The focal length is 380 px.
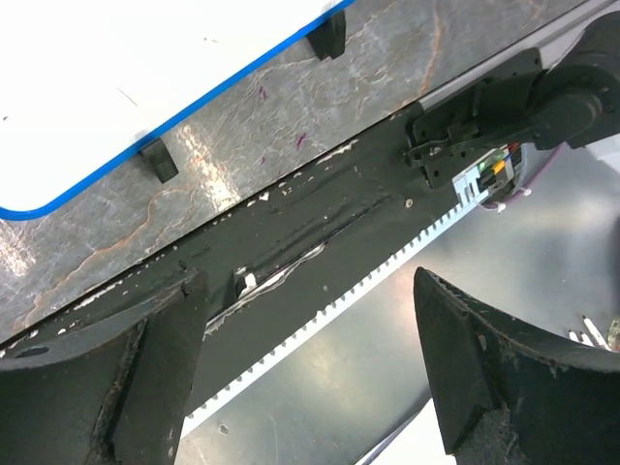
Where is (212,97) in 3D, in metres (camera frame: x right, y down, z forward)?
(-0.065, -0.085, 0.237)

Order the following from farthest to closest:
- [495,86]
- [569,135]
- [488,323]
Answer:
1. [495,86]
2. [569,135]
3. [488,323]

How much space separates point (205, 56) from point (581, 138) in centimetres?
28.3

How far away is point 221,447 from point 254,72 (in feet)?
0.950

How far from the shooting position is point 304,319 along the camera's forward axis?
0.320m

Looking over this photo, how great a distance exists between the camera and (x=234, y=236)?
0.282 m

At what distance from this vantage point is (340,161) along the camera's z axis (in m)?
0.317

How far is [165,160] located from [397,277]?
0.236 meters

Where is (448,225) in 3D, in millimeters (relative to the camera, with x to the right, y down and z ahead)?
(135, -8, 389)

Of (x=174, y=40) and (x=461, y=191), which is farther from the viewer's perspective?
(x=461, y=191)

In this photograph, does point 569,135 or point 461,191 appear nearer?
point 569,135

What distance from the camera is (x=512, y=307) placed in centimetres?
46.8

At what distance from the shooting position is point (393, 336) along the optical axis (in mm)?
375

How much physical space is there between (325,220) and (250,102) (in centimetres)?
10.9

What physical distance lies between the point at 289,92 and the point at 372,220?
0.130m

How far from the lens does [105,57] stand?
0.179 m

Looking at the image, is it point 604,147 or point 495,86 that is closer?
point 604,147

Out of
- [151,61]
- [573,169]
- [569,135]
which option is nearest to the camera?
[151,61]

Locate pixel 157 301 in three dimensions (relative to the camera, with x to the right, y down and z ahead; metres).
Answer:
(-0.047, 0.020, 0.111)

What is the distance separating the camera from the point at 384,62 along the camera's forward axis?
1.062ft

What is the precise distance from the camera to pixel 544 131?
0.299m

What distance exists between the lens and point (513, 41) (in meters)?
0.400

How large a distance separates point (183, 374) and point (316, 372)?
0.755ft
